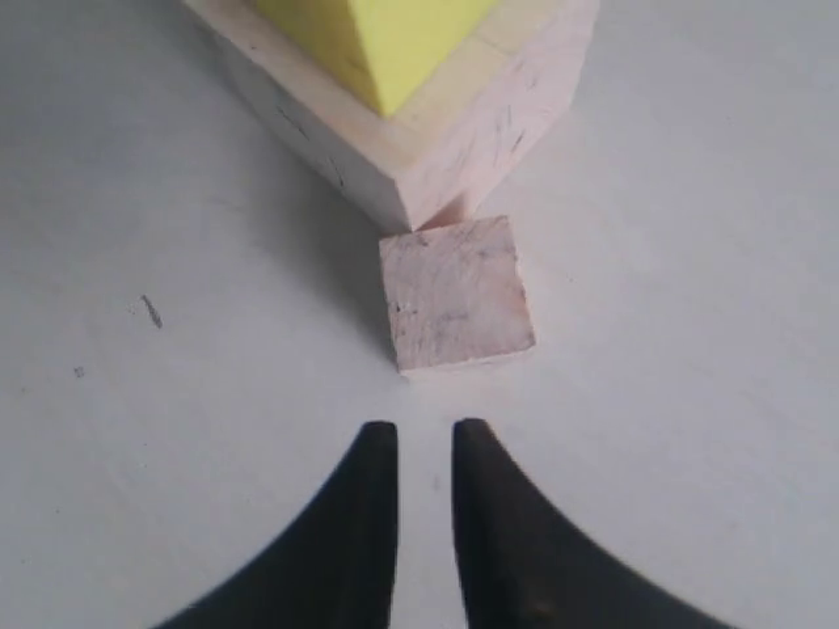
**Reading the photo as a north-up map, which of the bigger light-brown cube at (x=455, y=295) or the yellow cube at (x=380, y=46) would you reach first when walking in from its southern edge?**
the bigger light-brown cube

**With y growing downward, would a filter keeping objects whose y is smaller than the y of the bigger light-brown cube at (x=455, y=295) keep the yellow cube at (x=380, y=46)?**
yes

